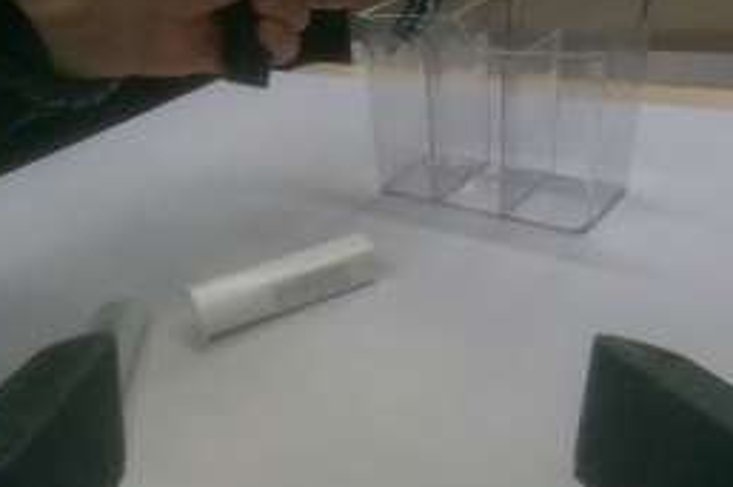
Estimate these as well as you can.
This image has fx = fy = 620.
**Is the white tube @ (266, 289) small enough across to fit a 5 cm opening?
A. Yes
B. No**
A

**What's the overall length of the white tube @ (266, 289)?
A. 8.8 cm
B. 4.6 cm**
A

